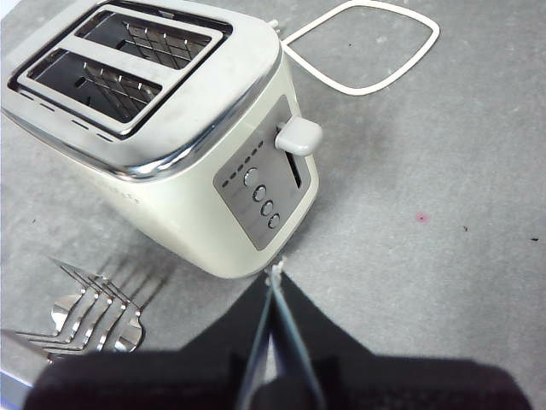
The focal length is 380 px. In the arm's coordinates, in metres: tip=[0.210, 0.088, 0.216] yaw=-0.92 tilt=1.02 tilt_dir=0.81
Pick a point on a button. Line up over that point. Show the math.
Button: pixel (251, 178)
Spot straight below the gripper: (342, 391)
Gap right in the picture ≈ -0.040 m
Gap up in the picture ≈ 0.116 m
Picture right, in the arm's axes = (cos(yaw), sin(yaw)) = (cos(-0.92), sin(-0.92)) = (0.606, -0.796)
Picture up, in the arm's axes = (-sin(yaw), cos(yaw)) = (0.796, 0.606)
Move = gap right × picture right + gap up × picture up = -0.040 × (0.606, -0.796) + 0.116 × (0.796, 0.606) = (0.068, 0.102) m
New position = tip + move = (0.210, 0.088) + (0.068, 0.102) = (0.278, 0.190) m
Length of the move = √(0.068² + 0.102²) = 0.123 m
Lined up already (within 0.02 m)? 0.123 ≥ 0.02, so no
